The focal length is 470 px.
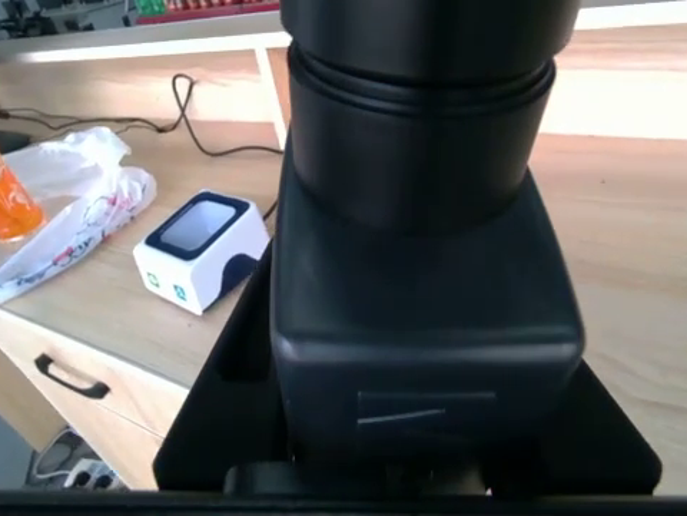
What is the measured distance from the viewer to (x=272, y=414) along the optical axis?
0.074 m

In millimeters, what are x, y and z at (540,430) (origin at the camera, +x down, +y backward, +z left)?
(26, -71, -30)

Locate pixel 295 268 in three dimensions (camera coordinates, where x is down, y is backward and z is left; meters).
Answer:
(0.002, -0.066, 0.007)

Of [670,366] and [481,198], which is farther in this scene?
[670,366]

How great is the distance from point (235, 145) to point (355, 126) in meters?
0.720

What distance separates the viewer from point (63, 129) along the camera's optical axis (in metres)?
1.019

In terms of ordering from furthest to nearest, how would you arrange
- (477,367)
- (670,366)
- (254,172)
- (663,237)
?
(254,172), (663,237), (670,366), (477,367)

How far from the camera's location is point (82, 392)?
1.657 ft

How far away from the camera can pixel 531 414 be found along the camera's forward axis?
0.068 metres

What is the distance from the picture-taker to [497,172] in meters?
0.065

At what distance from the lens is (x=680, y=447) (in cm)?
26.5

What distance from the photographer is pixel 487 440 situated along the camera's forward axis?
0.072 m

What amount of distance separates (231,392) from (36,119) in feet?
4.190

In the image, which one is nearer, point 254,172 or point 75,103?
point 254,172

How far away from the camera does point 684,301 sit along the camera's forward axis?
0.345 metres

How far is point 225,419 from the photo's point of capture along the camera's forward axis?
0.074 m

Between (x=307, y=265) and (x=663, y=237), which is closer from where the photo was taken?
(x=307, y=265)

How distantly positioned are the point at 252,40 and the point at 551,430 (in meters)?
0.638

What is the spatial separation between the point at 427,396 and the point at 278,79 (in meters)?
0.635

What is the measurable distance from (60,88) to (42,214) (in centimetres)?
52.0

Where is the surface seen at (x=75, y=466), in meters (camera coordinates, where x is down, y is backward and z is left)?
(0.631, -1.418, 0.811)

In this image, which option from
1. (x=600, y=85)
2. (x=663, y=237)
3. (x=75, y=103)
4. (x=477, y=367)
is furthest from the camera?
(x=75, y=103)

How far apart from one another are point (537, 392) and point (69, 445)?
1.811 metres
